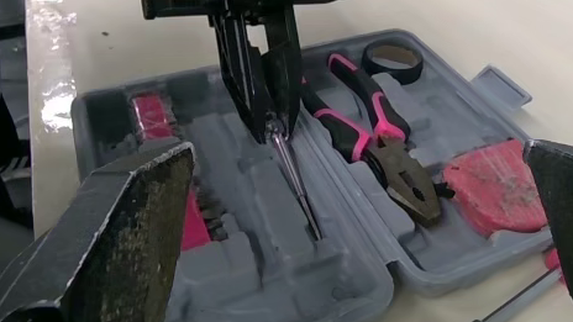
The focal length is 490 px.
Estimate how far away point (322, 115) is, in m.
0.297
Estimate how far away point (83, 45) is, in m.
0.380
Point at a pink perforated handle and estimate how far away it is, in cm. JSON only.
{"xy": [389, 125], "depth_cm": 29.2}
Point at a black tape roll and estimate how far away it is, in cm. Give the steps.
Position in the image: (397, 51)
Edges: (365, 49), (422, 69)
Size in pixels = sqrt((422 - 365)**2 + (69 - 49)**2) = 60 px
Physical size ~ 4.4 cm
Depth = focal length * physical size / size in pixels = 490 * 4.4 / 60 = 35.9 cm
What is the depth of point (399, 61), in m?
0.361
